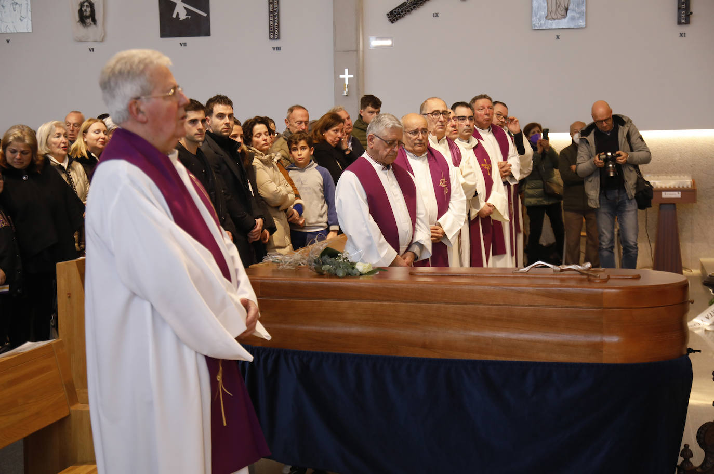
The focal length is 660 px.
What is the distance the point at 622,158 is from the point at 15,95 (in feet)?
29.4

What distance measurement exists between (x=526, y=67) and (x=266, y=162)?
18.3 feet

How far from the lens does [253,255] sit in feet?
16.2

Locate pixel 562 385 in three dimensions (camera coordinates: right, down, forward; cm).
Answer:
(83, 60, 268)

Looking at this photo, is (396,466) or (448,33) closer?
(396,466)

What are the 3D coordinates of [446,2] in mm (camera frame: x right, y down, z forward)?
(1303, -3411, 9625)

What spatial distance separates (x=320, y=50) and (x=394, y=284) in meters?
7.56

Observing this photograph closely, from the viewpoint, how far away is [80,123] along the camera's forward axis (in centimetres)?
720

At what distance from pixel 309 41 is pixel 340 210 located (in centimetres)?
641

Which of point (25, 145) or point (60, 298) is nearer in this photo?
point (60, 298)

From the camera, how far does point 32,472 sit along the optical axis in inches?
106

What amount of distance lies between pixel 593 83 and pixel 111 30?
724 cm

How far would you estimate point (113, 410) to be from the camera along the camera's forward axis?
2039mm

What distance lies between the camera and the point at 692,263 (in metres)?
9.59

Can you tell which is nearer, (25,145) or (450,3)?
(25,145)

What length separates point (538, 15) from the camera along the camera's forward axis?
941 centimetres

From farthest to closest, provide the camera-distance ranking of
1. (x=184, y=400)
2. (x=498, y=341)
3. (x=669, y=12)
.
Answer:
1. (x=669, y=12)
2. (x=498, y=341)
3. (x=184, y=400)

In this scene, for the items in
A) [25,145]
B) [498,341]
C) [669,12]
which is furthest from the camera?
[669,12]

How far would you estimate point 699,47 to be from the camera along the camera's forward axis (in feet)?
30.0

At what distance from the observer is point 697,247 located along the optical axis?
9.59 meters

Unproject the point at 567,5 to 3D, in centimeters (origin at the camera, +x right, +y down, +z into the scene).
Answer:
(295, -325, 929)

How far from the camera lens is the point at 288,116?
6.70m

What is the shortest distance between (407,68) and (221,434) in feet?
27.2
